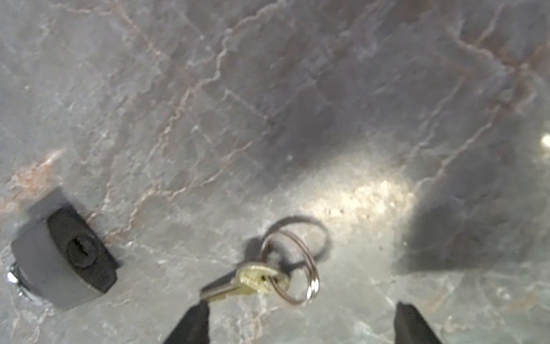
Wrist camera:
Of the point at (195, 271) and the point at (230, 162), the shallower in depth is the point at (230, 162).
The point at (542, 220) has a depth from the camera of 8.9 centimetres.
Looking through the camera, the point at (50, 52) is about 11.8 centimetres away.
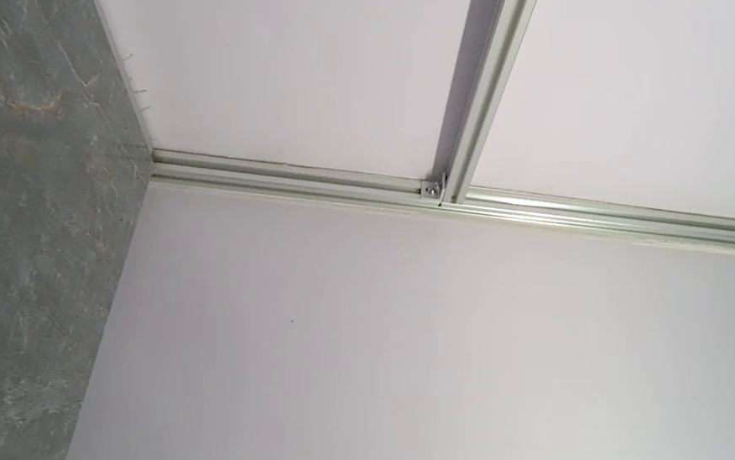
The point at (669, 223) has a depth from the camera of 80.7 centimetres.
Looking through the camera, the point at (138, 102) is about 70.7 centimetres away.
